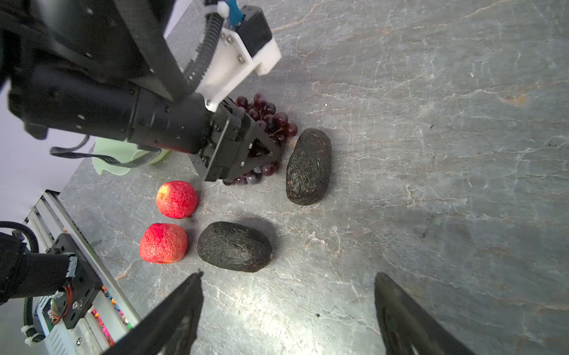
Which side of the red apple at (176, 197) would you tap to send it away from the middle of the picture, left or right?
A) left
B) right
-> B)
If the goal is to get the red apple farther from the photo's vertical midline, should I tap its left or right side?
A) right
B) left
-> A)
